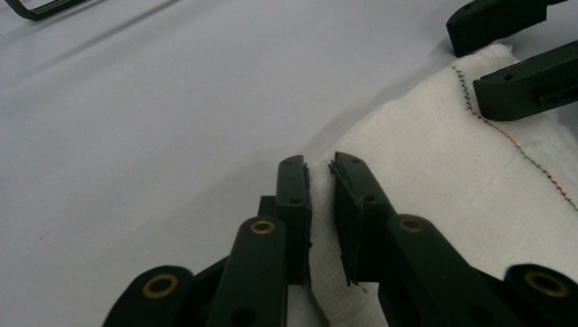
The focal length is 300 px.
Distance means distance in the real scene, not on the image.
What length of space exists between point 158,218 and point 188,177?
0.059 feet

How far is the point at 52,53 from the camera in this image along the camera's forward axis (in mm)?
127

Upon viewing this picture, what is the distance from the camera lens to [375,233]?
0.230 ft

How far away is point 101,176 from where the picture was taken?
10.8 centimetres

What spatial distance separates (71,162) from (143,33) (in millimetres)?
69

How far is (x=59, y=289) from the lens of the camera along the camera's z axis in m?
0.09

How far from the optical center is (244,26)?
0.487 feet

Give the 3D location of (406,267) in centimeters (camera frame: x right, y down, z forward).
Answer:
(2.2, 1.9, 5.5)

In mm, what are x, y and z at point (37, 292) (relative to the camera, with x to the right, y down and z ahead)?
(-78, 40, 91)

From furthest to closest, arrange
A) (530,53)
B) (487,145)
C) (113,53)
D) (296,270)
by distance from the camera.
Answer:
(530,53)
(113,53)
(487,145)
(296,270)

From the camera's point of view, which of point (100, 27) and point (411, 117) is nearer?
point (411, 117)

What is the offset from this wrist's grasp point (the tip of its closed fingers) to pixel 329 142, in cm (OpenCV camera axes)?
(0.8, -1.7, 1.4)

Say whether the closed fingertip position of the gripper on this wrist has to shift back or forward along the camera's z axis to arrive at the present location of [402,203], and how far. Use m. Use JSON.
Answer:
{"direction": "back", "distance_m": 0.021}

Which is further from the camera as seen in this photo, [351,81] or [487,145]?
[351,81]

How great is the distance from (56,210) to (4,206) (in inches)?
0.64

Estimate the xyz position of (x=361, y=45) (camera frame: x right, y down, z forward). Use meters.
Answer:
(0.038, -0.062, 0.155)

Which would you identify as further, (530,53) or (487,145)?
(530,53)

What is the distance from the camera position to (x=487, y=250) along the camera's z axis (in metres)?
0.09

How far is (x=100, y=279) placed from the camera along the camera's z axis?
0.311 feet

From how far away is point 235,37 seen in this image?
14.5 cm

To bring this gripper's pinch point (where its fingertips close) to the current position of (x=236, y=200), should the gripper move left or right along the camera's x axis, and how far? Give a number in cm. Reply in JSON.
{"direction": "left", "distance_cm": 3.0}

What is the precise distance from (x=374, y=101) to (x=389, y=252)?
9.3 cm

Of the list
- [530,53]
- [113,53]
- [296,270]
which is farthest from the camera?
[530,53]

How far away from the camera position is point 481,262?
8.7 centimetres

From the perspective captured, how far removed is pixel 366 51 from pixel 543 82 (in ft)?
0.26

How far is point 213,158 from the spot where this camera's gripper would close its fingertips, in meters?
0.04

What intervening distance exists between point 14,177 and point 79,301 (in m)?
0.05
